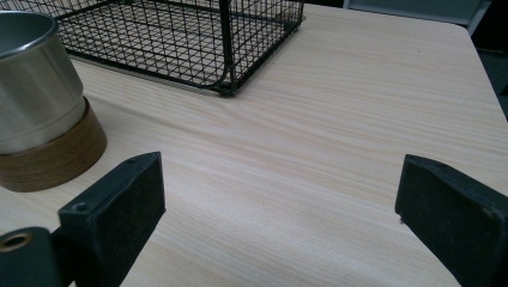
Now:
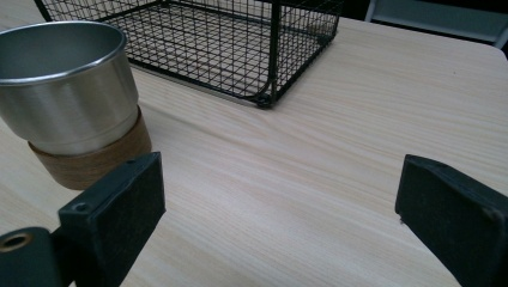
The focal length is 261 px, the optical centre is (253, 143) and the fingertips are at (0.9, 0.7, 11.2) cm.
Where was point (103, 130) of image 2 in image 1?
[42, 125]
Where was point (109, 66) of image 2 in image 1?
[38, 52]
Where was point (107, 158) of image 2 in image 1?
[50, 155]
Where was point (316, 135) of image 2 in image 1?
[279, 120]
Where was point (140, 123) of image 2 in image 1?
[89, 117]
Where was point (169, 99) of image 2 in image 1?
[128, 94]
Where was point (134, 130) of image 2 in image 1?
[81, 125]
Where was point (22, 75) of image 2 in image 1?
out of view
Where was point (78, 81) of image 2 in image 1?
[2, 70]
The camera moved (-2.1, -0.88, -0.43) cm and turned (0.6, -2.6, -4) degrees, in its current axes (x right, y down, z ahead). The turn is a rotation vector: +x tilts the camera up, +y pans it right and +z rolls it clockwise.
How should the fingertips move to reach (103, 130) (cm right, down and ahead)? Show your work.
In image 1: (42, 125)
Lens distortion: small
With the camera's turn undone = (42, 125) rotated by (-0.6, 2.6, 4) degrees = (63, 115)
Parallax in x = 63 − 103 = -40 px
Pixels from centre = 63 − 253 = -190 px
Depth = (focal length × move right − pixels from centre × move ahead) ÷ parallax = (261 × (-2.1) − (-190) × (-0.43)) ÷ (-40) = (-548.1 − 81.7) ÷ (-40) = -629.8 ÷ (-40) = 15.7 cm
Right of the camera = (x − centre x) × depth ÷ focal length = (103 − 253) × 15.7 ÷ 261 = -9.0 cm
Down from the camera = (y − centre y) × depth ÷ focal length = (130 − 143) × 15.7 ÷ 261 = -0.8 cm
Offset = (right, down, depth) − fingertips = (-9.0, -0.8, 15.7) − (0.9, 0.7, 11.2) = (-9.9, -1.5, 4.5) cm
Between the fingers? no
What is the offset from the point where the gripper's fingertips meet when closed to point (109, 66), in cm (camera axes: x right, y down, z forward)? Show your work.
In image 1: (38, 52)
Lens distortion: small
With the camera's turn undone = (38, 52) rotated by (-0.6, 2.6, 4) degrees = (64, 44)
Parallax in x = 64 − 109 = -45 px
Pixels from centre = 64 − 253 = -189 px
Depth = (focal length × move right − pixels from centre × move ahead) ÷ parallax = (261 × (-2.1) − (-189) × (-0.43)) ÷ (-45) = (-548.1 − 81.27) ÷ (-45) = -629.37 ÷ (-45) = 14.0 cm
Right of the camera = (x − centre x) × depth ÷ focal length = (109 − 253) × 14.0 ÷ 261 = -7.7 cm
Down from the camera = (y − centre y) × depth ÷ focal length = (66 − 143) × 14.0 ÷ 261 = -4.1 cm
Offset = (right, down, depth) − fingertips = (-7.7, -4.1, 14.0) − (0.9, 0.7, 11.2) = (-8.6, -4.8, 2.8) cm
Between the fingers? no
